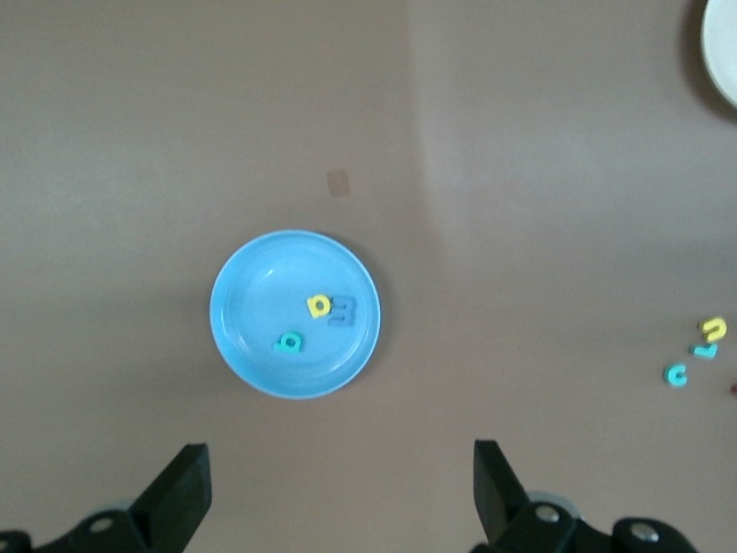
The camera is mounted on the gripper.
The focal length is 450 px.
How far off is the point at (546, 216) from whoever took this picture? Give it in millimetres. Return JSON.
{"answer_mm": 513}
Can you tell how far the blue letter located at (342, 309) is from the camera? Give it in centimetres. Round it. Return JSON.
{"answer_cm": 53}
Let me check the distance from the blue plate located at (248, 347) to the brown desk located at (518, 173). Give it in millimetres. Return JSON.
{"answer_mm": 378}
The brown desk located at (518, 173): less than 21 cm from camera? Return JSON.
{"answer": false}
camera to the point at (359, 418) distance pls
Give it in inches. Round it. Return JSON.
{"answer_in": 22}
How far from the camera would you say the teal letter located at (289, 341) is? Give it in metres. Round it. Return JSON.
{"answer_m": 0.54}
